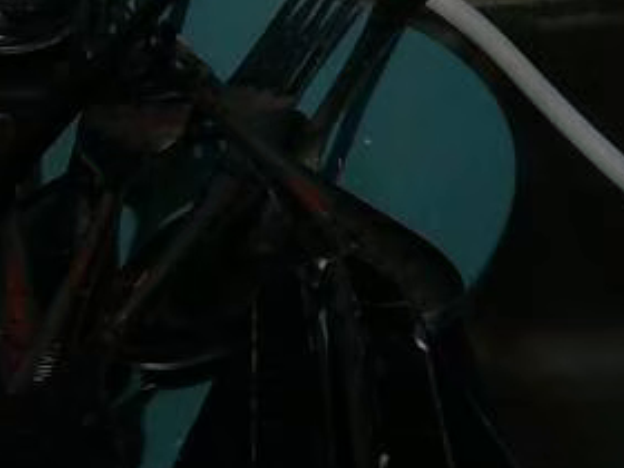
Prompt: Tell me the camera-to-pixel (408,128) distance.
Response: 0.210 m.

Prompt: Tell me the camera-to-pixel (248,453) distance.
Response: 0.078 m.

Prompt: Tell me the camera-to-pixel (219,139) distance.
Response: 0.213 m.

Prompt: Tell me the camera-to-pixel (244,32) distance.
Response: 0.264 m.

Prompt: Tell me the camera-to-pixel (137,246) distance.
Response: 0.183 m.

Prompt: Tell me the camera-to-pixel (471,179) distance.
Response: 0.183 m.

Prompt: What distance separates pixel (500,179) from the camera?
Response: 0.177 m.

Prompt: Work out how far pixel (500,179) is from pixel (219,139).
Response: 0.070 m.

